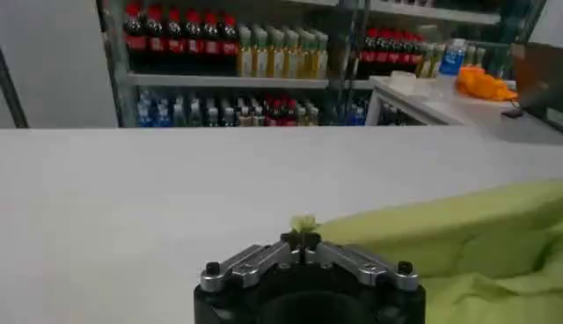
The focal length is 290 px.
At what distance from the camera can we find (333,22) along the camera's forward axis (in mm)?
1320

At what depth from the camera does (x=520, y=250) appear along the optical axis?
0.307 m

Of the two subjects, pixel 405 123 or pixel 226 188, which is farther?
pixel 405 123

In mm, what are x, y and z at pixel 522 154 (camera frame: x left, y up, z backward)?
(-561, 26, -674)

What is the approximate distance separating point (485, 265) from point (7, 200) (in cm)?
56.8

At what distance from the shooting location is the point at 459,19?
147.4 cm

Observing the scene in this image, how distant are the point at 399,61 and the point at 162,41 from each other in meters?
1.129

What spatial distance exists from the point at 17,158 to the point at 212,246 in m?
0.363

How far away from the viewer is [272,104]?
1.399 metres

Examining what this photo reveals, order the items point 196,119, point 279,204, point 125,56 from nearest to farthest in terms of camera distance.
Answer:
point 279,204 → point 125,56 → point 196,119

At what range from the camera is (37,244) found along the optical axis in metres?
0.307

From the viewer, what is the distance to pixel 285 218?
0.386m

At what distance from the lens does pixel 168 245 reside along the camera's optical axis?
0.326m

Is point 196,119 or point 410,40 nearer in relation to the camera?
point 196,119

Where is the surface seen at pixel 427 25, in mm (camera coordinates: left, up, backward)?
(-882, 853, -1759)

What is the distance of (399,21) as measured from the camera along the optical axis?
164.4 centimetres

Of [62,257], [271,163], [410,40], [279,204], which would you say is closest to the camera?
[62,257]

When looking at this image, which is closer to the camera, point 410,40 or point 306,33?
point 306,33

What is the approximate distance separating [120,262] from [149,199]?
10.9 centimetres

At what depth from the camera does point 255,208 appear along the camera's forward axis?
40.0 cm

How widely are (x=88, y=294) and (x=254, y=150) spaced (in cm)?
34.6

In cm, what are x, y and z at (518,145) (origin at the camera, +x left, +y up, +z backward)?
(-59.5, 5.1, -72.6)

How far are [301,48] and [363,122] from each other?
0.514 metres
